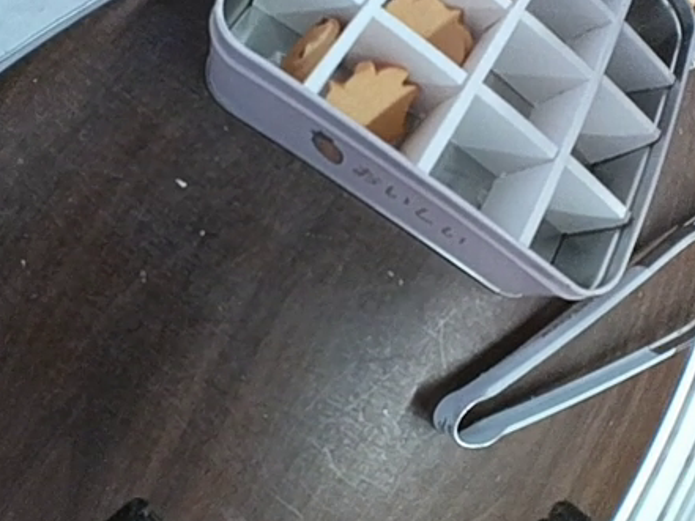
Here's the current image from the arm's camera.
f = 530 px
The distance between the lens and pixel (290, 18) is 7.9 inches.
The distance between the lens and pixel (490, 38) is 7.4 inches.
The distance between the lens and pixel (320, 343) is 8.4 inches.
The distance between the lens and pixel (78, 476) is 7.2 inches.
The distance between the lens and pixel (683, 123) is 11.2 inches.
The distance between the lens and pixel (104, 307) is 7.5 inches.
